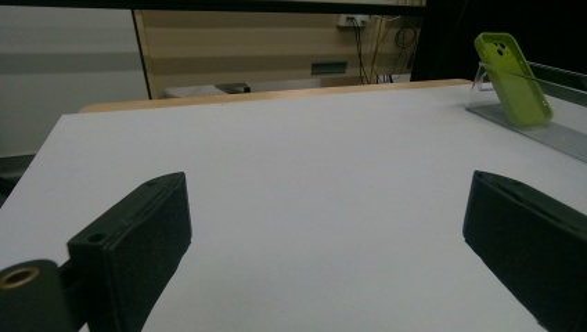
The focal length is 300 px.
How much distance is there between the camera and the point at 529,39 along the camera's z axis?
1.065 m

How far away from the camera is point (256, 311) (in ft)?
0.558

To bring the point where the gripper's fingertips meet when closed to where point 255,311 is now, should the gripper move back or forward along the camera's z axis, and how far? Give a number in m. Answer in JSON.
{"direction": "forward", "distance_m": 0.056}

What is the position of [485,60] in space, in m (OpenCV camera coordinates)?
(0.285, -0.158, 0.444)

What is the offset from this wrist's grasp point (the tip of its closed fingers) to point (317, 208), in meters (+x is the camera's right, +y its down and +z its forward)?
(0.010, 0.028, 0.137)

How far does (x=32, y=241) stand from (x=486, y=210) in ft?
0.871

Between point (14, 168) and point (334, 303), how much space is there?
5.475 feet

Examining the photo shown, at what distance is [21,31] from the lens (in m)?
1.077

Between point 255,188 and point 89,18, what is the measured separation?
1274mm

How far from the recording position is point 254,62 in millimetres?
1474

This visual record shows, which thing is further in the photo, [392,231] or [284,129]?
[284,129]

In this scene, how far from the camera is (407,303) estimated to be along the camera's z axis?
17.9 centimetres

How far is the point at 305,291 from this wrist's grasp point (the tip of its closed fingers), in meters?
0.098

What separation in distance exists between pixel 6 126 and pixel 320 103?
1416mm

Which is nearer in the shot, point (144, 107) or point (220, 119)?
point (220, 119)

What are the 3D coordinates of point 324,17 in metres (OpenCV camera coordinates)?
(0.151, -0.736, 1.480)

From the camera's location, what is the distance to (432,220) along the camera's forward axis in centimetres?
24.4

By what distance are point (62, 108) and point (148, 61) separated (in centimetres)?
40.0

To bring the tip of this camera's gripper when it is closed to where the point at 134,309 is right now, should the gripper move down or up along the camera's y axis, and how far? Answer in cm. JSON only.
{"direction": "down", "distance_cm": 2.3}

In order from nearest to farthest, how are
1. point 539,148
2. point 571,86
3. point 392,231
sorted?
point 392,231, point 539,148, point 571,86

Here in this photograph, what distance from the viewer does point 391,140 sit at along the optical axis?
369 millimetres

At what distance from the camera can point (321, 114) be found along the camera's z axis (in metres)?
0.431

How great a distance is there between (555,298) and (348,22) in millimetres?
1641

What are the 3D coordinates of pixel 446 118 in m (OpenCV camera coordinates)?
(0.225, -0.070, 0.442)

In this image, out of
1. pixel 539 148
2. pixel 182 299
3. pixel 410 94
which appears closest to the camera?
pixel 182 299

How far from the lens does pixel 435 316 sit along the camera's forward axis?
17.3cm

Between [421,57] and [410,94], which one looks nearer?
[410,94]
